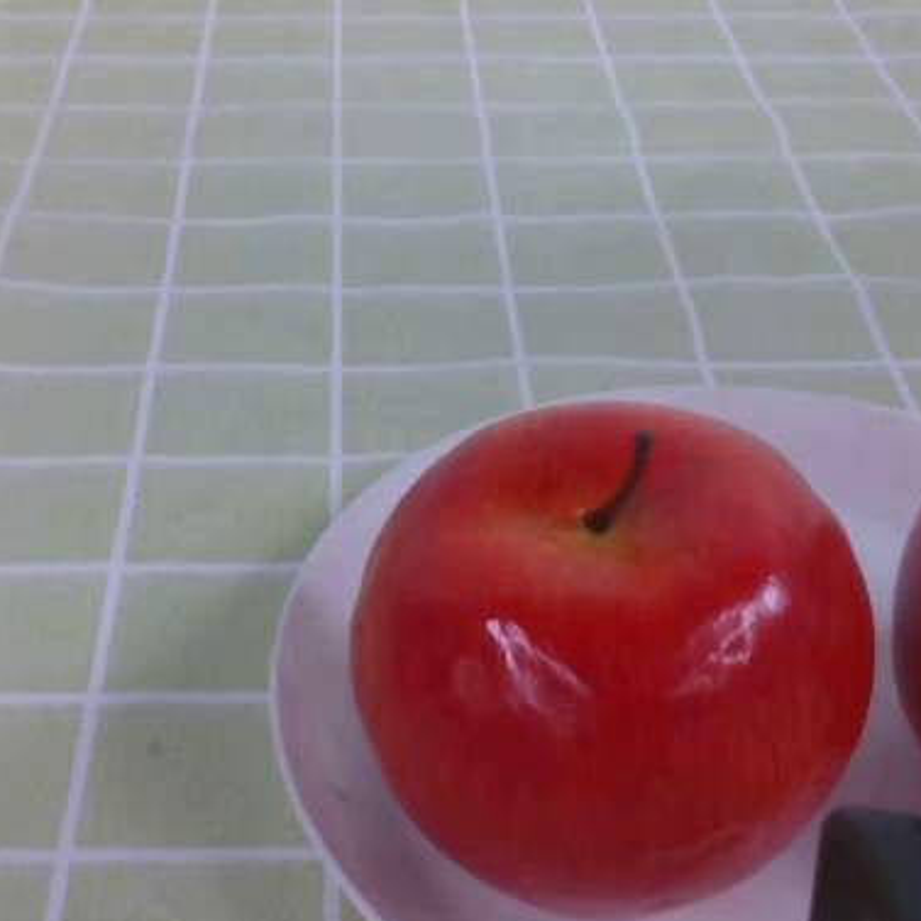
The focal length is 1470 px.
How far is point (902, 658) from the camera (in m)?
0.254
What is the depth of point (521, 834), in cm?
21.6
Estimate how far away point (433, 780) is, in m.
0.220
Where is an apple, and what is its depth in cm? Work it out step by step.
Location: (611, 629)
Edges: (353, 655), (875, 655)
Size in pixels = 875 - 353 = 522 px
Actual size ≈ 7.9 cm
Distance from the camera = focal length * actual size / size in pixels = 1470 * 7.9 / 522 = 22.2 cm
